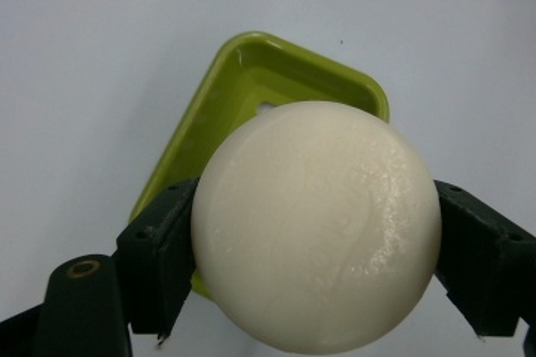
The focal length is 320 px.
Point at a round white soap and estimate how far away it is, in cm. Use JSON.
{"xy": [317, 219], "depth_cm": 7.5}
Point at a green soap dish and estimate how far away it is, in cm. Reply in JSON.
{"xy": [267, 73], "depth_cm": 18.6}
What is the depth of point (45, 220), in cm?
18.8
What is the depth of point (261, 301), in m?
0.074
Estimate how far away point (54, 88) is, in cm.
20.3
